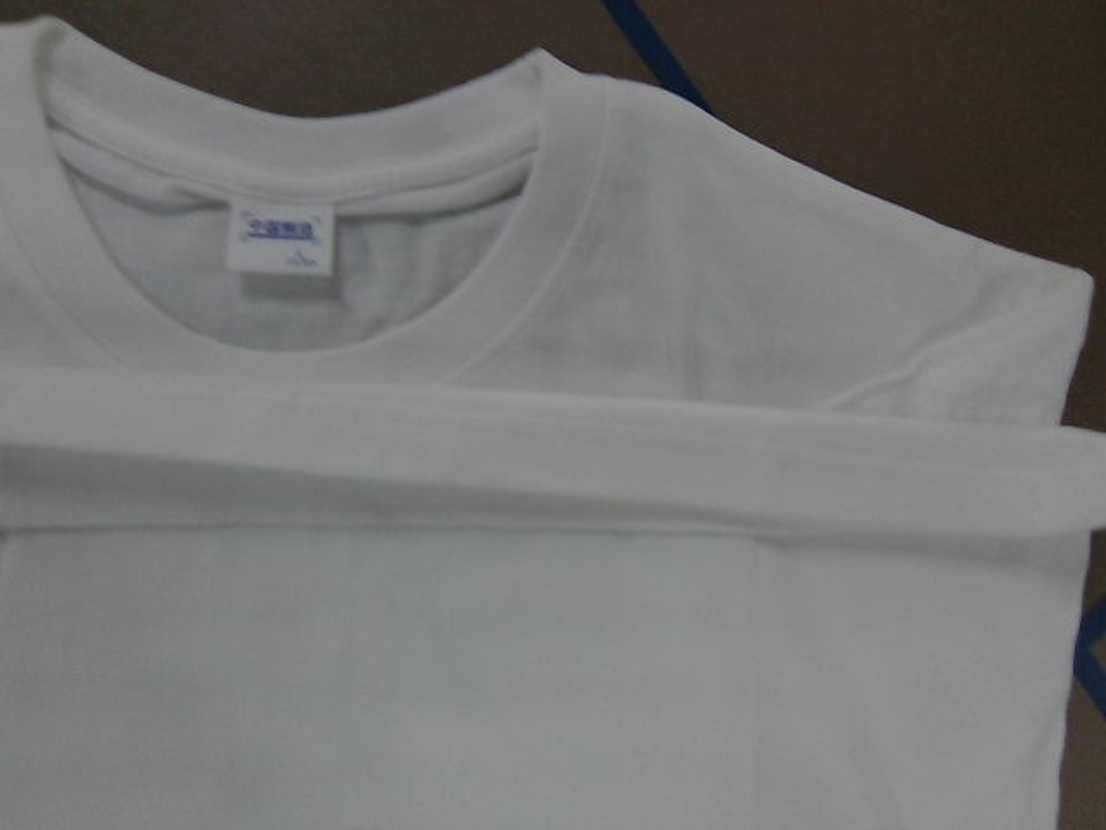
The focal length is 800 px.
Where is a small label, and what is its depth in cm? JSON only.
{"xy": [279, 237], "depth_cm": 24.4}
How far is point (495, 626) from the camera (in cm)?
25.0
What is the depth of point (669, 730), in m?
0.254
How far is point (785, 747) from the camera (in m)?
0.259
